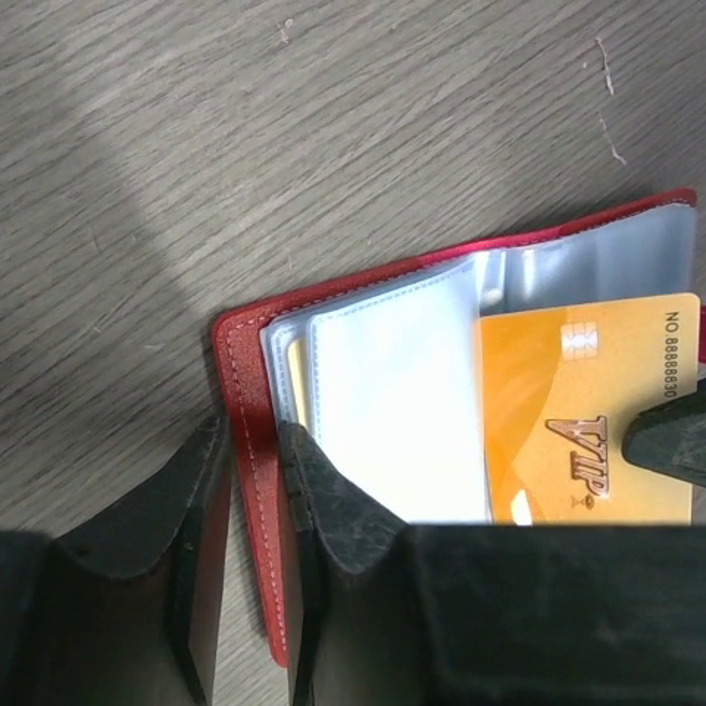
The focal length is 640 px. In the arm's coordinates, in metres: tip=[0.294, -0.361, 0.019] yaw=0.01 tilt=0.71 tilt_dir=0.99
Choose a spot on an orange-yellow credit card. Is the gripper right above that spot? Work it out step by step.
Orange-yellow credit card: at (583, 364)
Spot straight below the gripper: (240, 427)
Gap right in the image ≈ 0.092 m
Gap up in the image ≈ 0.009 m
Image right, in the arm's axes = (cos(yaw), sin(yaw)) = (cos(0.01), sin(0.01)) = (1.000, 0.010)
Image up, in the arm's axes = (-sin(yaw), cos(yaw)) = (-0.010, 1.000)
Move = gap right · image right + gap up · image up = 0.092 · (1.000, 0.010) + 0.009 · (-0.010, 1.000) = (0.092, 0.010) m
Target = tip + move = (0.294, -0.361) + (0.092, 0.010) = (0.386, -0.351) m
Length of the move = √(0.092² + 0.010²) = 0.093 m
Lined up (within 0.02 m)? 0.093 ≥ 0.02, so no
